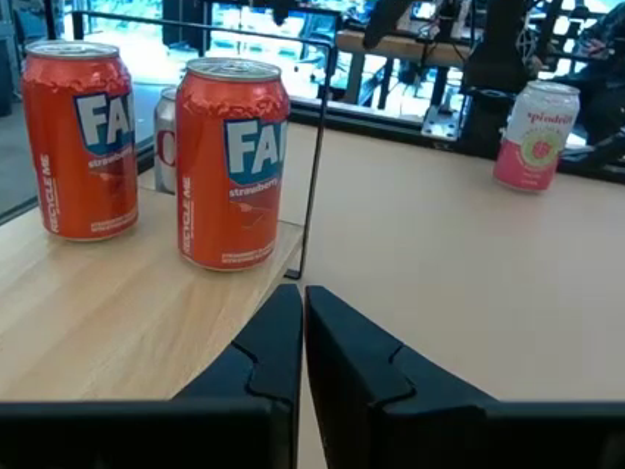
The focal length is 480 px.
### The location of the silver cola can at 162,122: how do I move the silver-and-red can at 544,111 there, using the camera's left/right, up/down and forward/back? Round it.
left 42 cm, down 5 cm, back 17 cm

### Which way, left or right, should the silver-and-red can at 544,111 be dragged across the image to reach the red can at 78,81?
left

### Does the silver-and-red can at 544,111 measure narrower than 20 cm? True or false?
true

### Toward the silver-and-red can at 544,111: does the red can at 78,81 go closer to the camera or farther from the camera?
farther

